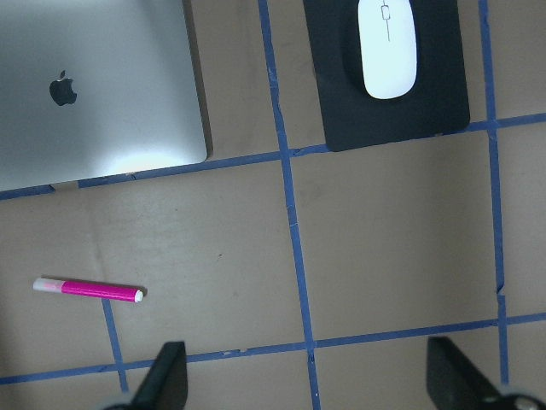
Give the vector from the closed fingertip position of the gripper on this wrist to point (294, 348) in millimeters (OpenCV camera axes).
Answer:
(10, 125, 337)

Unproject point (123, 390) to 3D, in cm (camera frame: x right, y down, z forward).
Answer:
(-20.1, 24.4, 51.0)

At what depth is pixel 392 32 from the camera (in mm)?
415

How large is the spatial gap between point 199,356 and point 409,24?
1.509 feet

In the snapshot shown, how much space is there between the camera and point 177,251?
480mm

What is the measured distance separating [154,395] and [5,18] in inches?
19.54

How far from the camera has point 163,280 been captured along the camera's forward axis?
19.14 inches

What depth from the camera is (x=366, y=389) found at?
0.504 m

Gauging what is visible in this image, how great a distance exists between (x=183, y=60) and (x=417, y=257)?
355mm

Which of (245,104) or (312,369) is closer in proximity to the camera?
(245,104)

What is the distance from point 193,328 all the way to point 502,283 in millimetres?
384

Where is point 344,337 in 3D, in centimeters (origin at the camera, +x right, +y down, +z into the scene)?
(8.3, 16.9, 49.3)

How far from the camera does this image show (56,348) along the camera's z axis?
1.647 feet

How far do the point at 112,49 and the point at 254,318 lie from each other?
0.356m

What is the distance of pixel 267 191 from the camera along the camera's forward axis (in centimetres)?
46.6

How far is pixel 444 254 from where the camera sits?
0.474 metres

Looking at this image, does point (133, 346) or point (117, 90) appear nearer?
point (117, 90)

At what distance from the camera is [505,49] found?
43.6 cm

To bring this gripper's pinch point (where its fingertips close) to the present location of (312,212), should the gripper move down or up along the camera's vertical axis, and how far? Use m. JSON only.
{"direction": "up", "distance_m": 0.048}

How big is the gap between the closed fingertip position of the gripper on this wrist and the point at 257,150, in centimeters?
32.5

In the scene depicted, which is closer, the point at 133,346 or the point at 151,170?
the point at 151,170

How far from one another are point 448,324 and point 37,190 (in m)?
0.525

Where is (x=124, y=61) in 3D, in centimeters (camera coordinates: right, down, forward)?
(-17.2, -15.8, 44.1)

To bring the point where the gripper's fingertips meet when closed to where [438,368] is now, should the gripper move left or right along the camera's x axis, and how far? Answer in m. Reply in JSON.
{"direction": "right", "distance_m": 0.045}

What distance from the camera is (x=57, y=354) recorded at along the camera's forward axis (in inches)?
19.82
